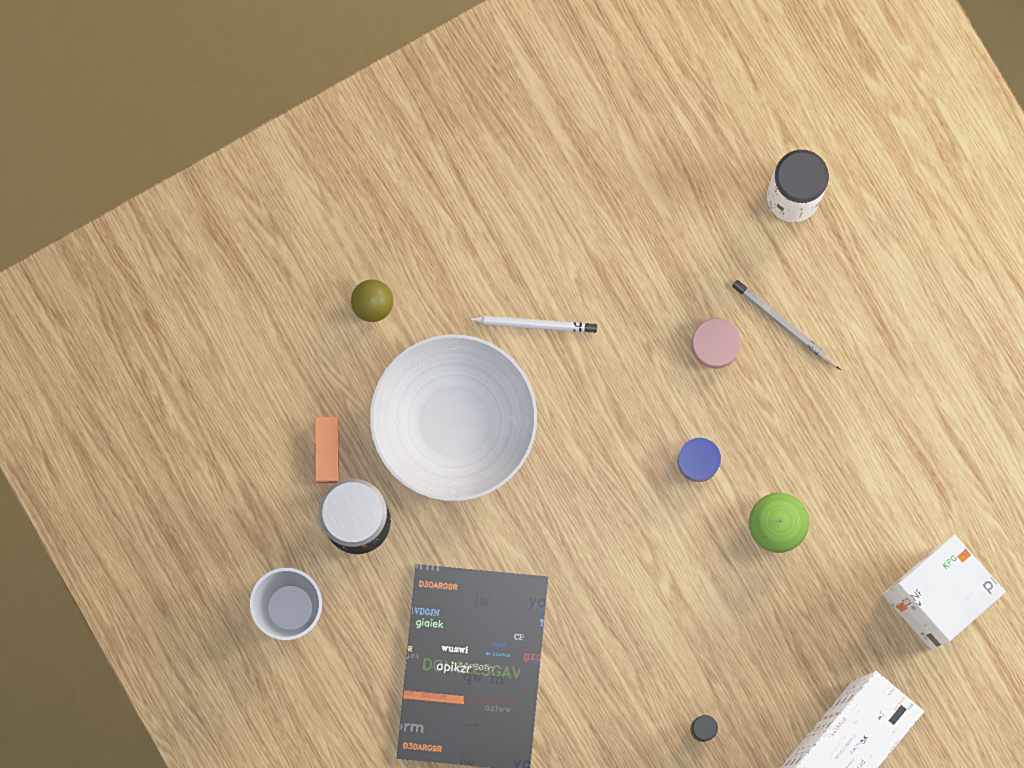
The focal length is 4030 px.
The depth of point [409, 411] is 4.0 m.
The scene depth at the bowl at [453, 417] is 4.0 m.
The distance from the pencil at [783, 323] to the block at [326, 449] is 0.5 m.
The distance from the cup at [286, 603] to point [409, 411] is 0.2 m.
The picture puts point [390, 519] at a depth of 4.0 m.
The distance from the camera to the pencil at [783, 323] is 4.0 m.
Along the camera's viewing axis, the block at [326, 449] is 4.0 m out.
